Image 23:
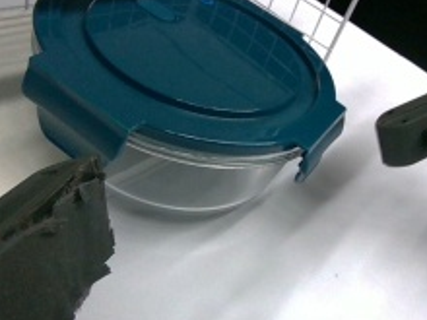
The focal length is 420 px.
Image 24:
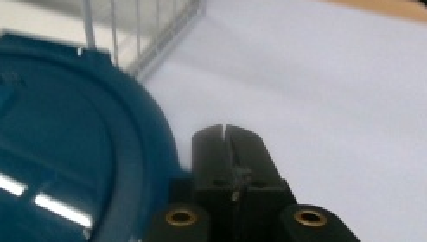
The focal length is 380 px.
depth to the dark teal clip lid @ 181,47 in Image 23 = 0.212 metres
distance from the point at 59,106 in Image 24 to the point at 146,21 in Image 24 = 0.169 metres
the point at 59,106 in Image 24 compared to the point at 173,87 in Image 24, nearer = The point at 59,106 in Image 24
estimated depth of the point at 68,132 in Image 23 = 0.180 metres
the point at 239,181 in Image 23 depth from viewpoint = 0.195 metres
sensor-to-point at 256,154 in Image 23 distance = 0.179 metres
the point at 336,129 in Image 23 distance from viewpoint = 0.208 metres
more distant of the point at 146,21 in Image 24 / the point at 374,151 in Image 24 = The point at 146,21 in Image 24
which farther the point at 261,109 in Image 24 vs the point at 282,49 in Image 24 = The point at 282,49 in Image 24
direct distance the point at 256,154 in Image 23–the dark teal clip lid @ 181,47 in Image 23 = 0.071 metres
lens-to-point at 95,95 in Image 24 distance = 0.128 metres
